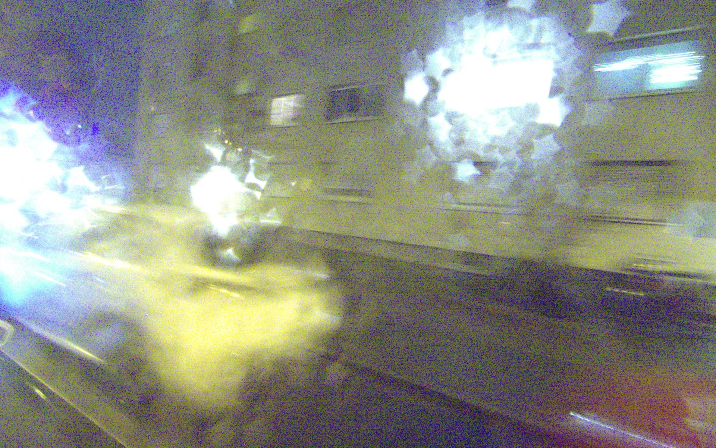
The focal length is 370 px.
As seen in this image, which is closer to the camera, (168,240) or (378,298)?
(168,240)

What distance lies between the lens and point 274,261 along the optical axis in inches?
116

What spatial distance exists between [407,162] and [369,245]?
2962 mm

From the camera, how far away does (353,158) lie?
1300cm

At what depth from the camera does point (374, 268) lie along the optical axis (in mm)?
9483

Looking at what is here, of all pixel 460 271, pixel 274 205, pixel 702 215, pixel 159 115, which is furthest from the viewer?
pixel 159 115

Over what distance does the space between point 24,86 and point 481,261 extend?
10.5 m

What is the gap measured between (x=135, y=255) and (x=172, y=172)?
767 inches

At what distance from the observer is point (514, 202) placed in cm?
1002

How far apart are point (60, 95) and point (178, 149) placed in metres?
14.5

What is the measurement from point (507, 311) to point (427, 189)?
5.46 meters

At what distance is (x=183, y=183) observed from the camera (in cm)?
1940

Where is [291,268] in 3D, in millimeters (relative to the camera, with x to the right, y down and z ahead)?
(-580, 279, 3118)

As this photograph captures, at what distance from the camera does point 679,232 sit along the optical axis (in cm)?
796

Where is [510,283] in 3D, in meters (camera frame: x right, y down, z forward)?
(2.91, 0.91, 7.10)

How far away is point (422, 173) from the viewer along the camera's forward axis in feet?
37.6

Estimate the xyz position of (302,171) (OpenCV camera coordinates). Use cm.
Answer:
(-224, -235, 1442)

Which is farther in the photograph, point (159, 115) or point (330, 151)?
point (159, 115)

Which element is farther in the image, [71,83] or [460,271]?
[460,271]

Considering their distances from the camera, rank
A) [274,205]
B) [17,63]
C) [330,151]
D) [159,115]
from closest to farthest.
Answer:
[17,63] → [330,151] → [274,205] → [159,115]

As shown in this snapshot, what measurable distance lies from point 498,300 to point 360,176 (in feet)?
23.6

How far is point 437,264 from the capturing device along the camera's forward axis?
11222 millimetres

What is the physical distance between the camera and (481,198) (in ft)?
34.7
